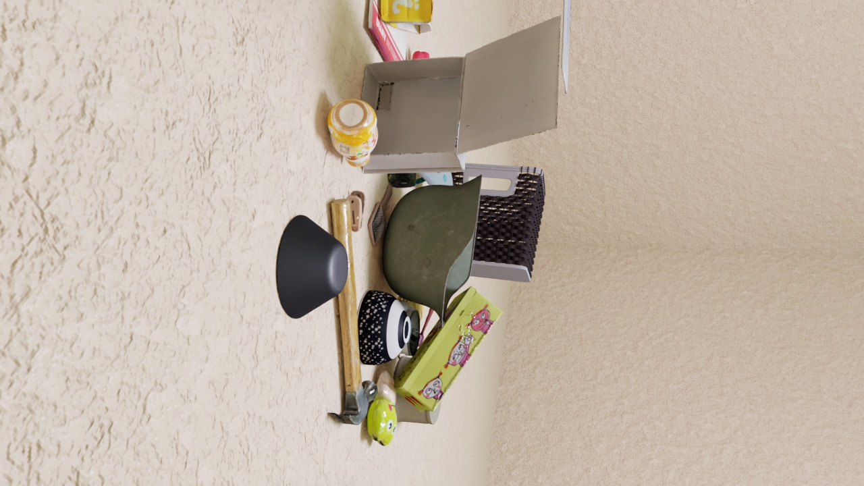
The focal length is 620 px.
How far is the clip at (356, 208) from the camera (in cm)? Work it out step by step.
Edges: (353, 191), (359, 230)
True span across the line of sight ≈ 5.9 cm
Span in the image = sqrt((359 - 353)^2 + (230 - 191)^2) = 39 px
Distance from the camera = focal length * true span / span in the image = 620 * 5.9 / 39 = 93.8 cm
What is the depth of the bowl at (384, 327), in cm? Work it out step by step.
Edges: (380, 291), (380, 364)
True span across the line of sight ≈ 11.8 cm
Span in the image = 364 - 291 = 73 px
Distance from the camera = focal length * true span / span in the image = 620 * 11.8 / 73 = 100.2 cm
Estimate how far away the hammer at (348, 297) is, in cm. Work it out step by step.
Edges: (352, 195), (353, 424)
True span across the line of sight ≈ 32.2 cm
Span in the image = sqrt((353 - 352)^2 + (424 - 195)^2) = 229 px
Distance from the camera = focal length * true span / span in the image = 620 * 32.2 / 229 = 87.2 cm
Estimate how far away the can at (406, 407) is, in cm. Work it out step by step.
Edges: (409, 356), (414, 422)
True span across the line of sight ≈ 13.1 cm
Span in the image = sqrt((414 - 409)^2 + (422 - 356)^2) = 66 px
Distance from the camera = focal length * true span / span in the image = 620 * 13.1 / 66 = 123.1 cm
